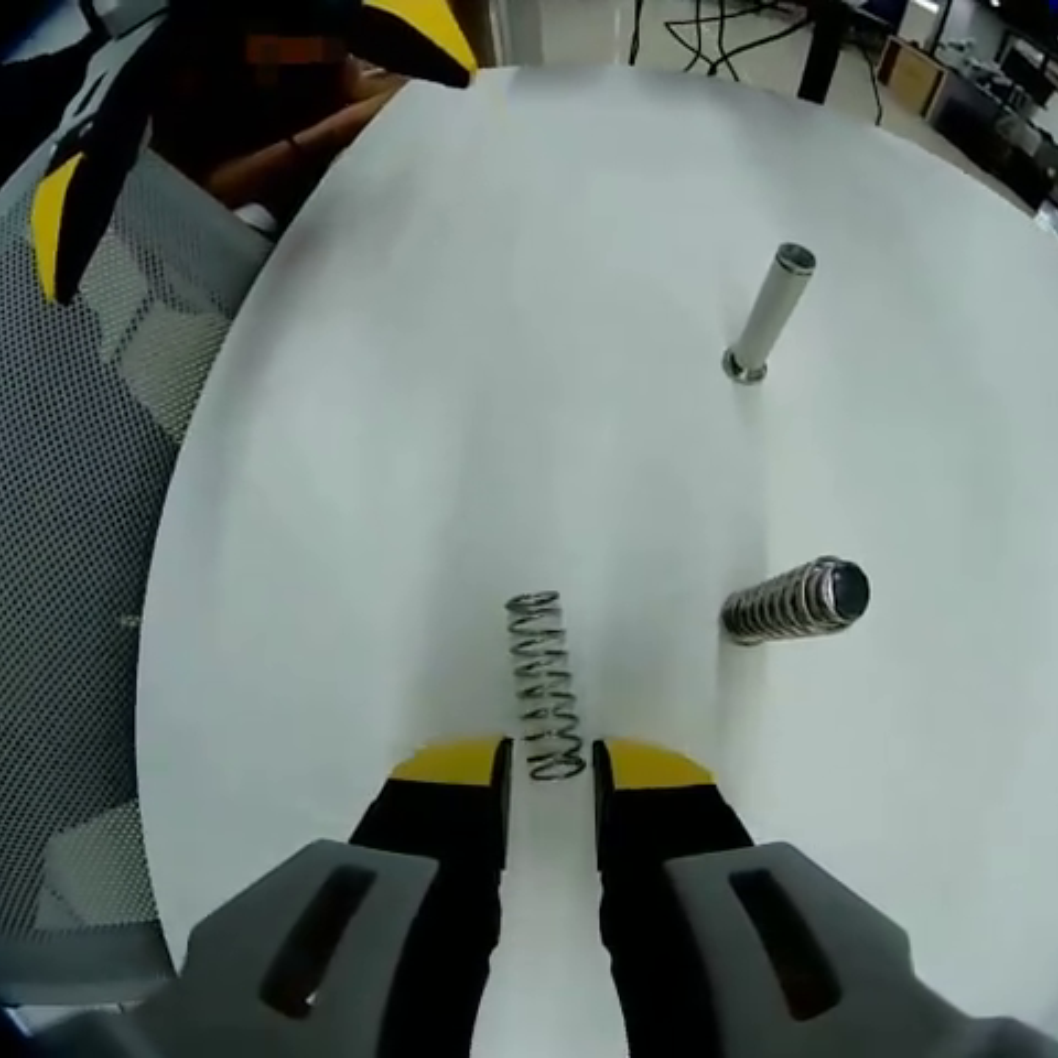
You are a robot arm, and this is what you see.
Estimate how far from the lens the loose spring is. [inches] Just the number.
5.0
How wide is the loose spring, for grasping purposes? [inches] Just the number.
0.6
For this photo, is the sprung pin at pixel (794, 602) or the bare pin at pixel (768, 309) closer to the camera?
sprung pin
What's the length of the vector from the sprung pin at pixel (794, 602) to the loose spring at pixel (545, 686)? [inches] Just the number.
2.8
